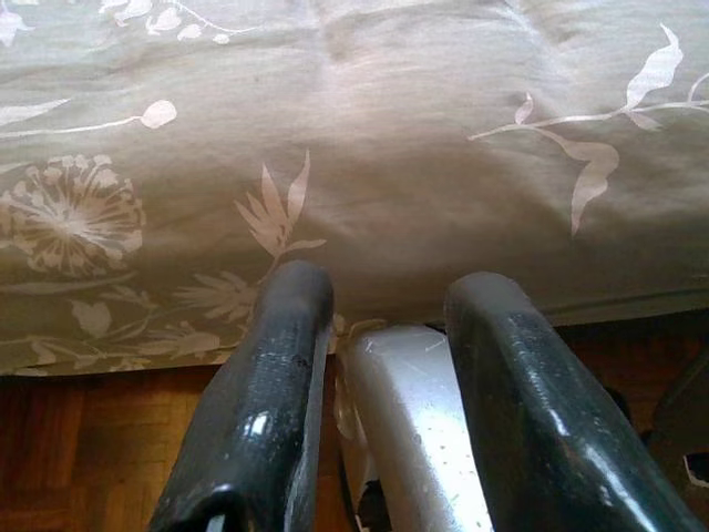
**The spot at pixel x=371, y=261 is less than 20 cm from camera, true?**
No

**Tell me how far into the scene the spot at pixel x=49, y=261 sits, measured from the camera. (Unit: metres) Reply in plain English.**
The estimated depth of the spot at pixel x=49, y=261 from the camera is 0.273 m.

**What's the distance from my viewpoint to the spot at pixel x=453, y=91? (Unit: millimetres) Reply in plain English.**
Measured from the camera, the spot at pixel x=453, y=91 is 267 mm away.

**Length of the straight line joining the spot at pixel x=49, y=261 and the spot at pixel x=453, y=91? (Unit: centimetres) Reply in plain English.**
As the crow flies, the spot at pixel x=49, y=261 to the spot at pixel x=453, y=91 is 26.8 cm.

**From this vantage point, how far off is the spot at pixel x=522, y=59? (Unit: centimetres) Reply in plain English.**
In camera coordinates, the spot at pixel x=522, y=59 has a depth of 27.3 cm.

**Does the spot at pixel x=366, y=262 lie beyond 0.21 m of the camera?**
Yes

